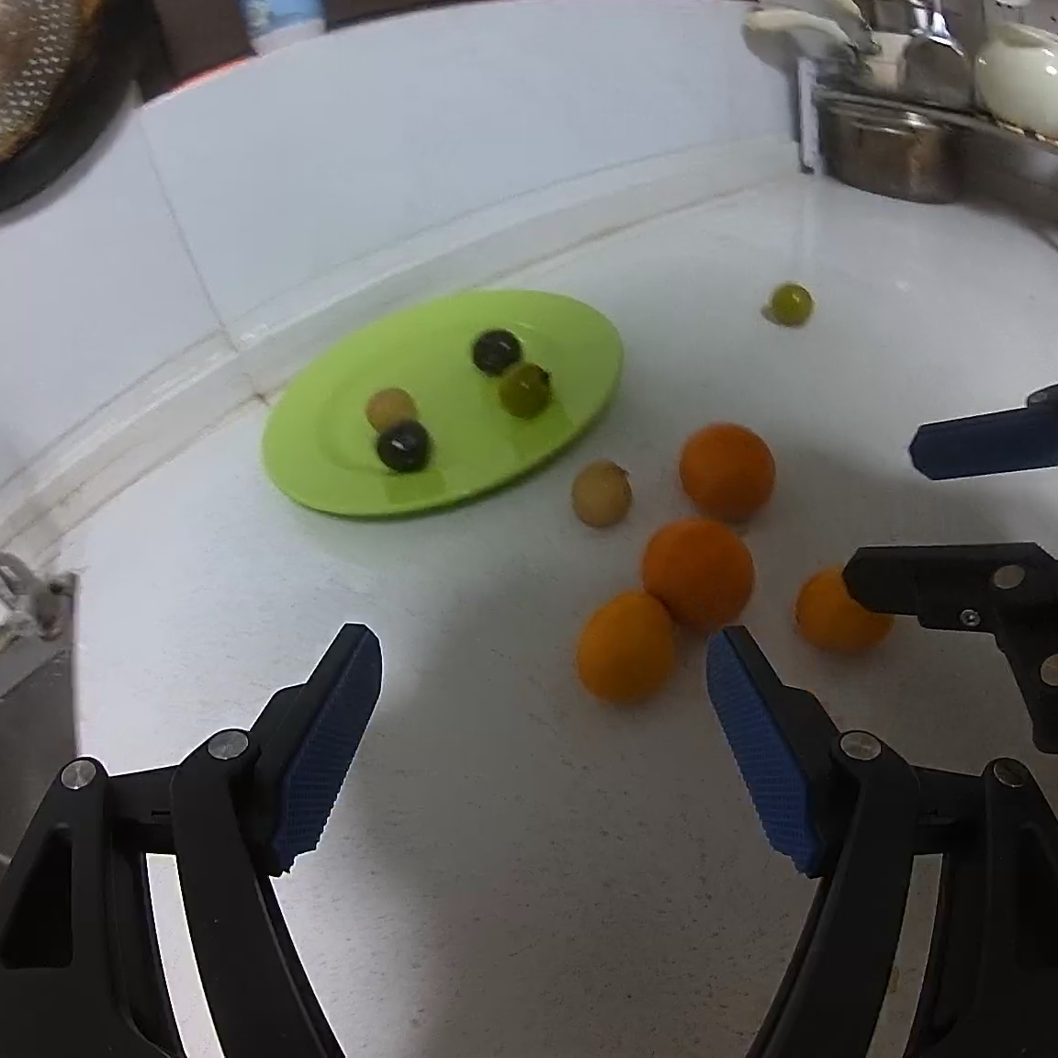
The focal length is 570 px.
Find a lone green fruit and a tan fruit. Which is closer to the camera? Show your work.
Lone green fruit: pixel (791, 305), depth ≈ 32.3 cm
Tan fruit: pixel (602, 491), depth ≈ 22.7 cm
Compare the depths: 22.7 < 32.3
Closer: tan fruit
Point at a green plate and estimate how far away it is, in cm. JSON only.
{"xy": [331, 452], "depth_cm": 30.1}
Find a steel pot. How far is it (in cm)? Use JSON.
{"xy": [890, 149], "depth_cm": 48.2}
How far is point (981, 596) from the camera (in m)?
0.088
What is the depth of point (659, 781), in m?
0.157
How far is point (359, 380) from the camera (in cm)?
35.8
